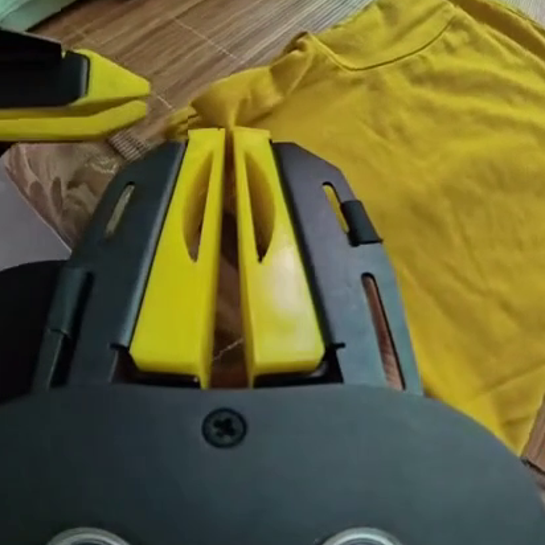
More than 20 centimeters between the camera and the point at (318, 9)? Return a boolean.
True

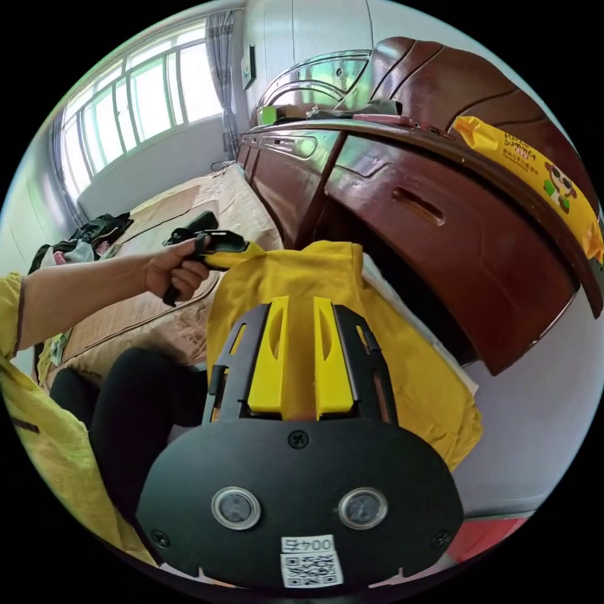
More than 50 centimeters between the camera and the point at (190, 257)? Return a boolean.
False

